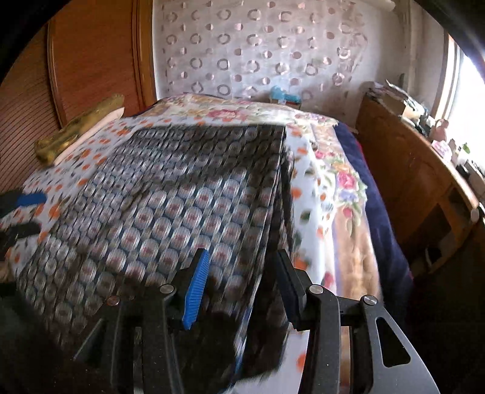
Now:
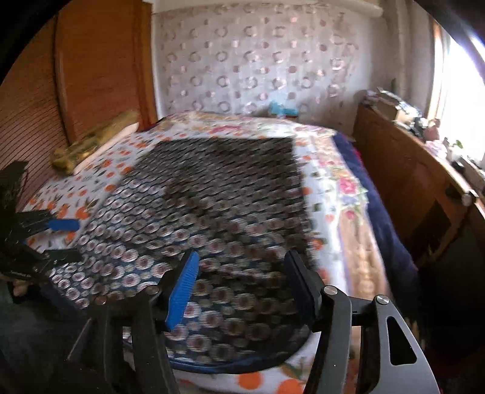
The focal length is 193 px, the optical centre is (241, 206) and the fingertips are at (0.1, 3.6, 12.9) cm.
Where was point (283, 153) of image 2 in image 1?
[275, 143]
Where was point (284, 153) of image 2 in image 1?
[275, 143]
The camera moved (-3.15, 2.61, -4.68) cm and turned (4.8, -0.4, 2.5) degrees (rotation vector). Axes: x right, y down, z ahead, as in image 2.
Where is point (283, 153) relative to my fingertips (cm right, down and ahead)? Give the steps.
Match in image 1: (275, 143)
Lens distortion: too large to triangulate
Depth ≈ 30.0 cm
Right of the camera ≈ 6.9 cm
Down from the camera ≈ -8.6 cm
Offset = (right, down, depth) − fingertips = (6.9, -8.6, 30.0) − (0.1, 3.6, 12.9) = (6.8, -12.2, 17.1) cm
Is that point where the fingertips would close? no
